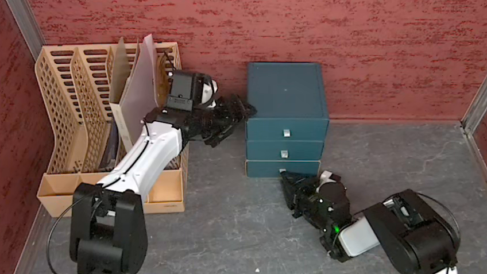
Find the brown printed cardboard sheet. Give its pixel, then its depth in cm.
(119, 58), 98.7 cm
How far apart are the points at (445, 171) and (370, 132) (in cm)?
22.8
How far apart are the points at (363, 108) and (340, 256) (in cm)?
53.5
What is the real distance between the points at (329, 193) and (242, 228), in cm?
25.0
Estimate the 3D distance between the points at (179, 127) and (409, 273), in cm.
43.6
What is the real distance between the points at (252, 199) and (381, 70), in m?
0.495
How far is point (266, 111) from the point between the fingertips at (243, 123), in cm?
6.2
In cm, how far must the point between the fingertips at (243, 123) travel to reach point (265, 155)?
10.6
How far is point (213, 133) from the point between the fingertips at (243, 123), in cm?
11.5
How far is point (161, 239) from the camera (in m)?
0.991
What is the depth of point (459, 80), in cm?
116.0
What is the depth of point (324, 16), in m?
1.003
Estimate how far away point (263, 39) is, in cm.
105.5
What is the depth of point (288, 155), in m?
1.001
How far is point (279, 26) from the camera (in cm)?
102.3
